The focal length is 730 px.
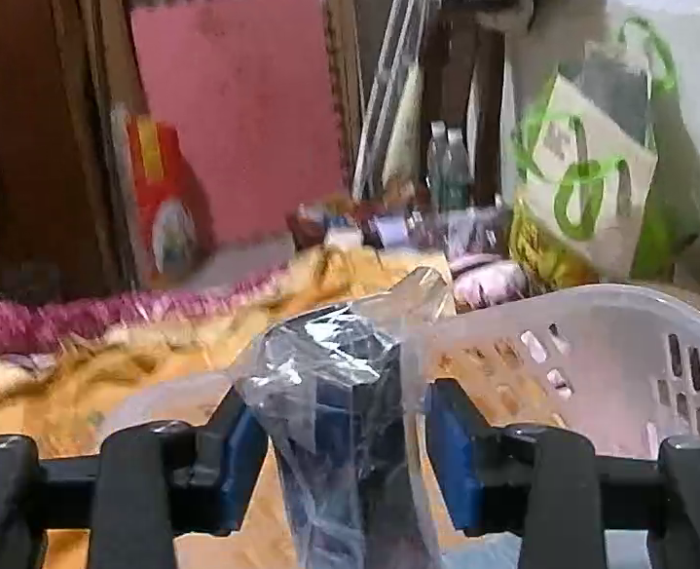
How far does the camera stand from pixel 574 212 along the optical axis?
104.0 centimetres

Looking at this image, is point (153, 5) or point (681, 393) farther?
point (153, 5)

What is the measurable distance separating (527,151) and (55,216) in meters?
1.653

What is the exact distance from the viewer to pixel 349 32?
105.13 inches

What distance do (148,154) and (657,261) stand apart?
6.007 feet

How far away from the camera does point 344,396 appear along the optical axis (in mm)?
129

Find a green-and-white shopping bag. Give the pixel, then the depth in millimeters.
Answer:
(599, 163), 971 millimeters

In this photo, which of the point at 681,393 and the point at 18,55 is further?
the point at 18,55

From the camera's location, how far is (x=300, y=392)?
130 millimetres

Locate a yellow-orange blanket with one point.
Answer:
(112, 377)

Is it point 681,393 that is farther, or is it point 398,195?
point 398,195

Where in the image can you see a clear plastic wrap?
(336, 416)

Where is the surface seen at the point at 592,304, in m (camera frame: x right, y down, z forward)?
(0.127, 0.012, 0.367)

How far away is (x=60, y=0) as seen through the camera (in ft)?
6.790

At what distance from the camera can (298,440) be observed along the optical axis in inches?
5.08

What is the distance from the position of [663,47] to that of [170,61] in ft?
6.395

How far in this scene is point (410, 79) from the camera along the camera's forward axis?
179.3cm

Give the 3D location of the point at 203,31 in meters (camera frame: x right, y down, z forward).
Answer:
(-0.538, -0.922, 2.521)

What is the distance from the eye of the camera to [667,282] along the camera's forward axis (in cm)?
101.9

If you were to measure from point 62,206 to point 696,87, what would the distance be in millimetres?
1908

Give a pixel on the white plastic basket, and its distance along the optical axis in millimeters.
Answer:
(638, 367), 369 millimeters
